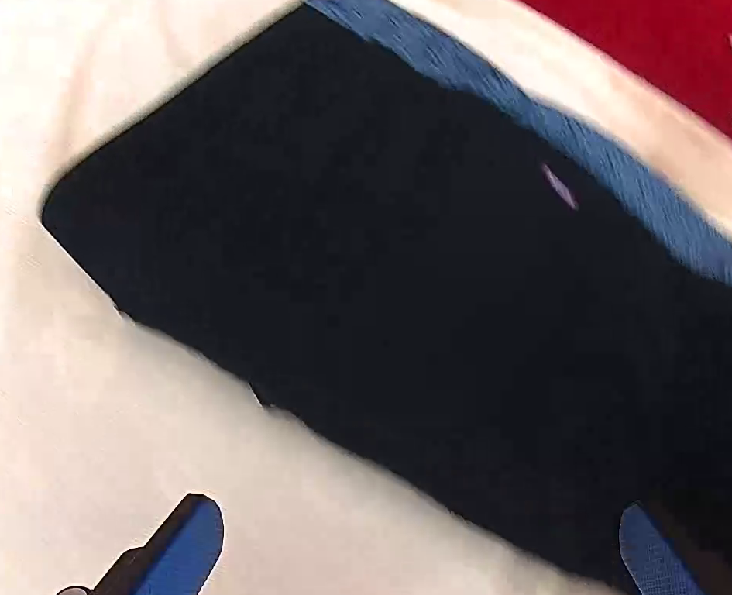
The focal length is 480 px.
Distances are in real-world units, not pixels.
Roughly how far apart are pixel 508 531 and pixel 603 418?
60mm

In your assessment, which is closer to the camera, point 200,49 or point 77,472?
point 77,472

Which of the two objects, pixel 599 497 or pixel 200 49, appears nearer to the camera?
pixel 599 497

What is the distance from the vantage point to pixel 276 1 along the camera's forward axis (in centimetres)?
23.7

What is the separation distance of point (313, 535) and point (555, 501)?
9.2 cm

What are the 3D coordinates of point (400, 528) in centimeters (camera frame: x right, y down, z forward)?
(1.1, 8.5, 16.0)

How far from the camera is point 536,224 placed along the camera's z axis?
7.50 inches

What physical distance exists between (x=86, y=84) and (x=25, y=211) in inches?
3.11

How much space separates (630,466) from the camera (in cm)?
16.3

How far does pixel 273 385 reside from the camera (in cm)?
15.8

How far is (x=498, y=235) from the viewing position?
0.606 feet

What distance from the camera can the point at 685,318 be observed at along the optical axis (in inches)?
7.45

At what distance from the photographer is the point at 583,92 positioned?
0.25 m

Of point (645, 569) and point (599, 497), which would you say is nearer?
point (645, 569)

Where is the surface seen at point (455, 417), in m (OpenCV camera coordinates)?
(0.031, 0.041, 0.159)

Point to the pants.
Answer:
(453, 297)

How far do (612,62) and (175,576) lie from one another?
31.6 centimetres

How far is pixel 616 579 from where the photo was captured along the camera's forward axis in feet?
0.48
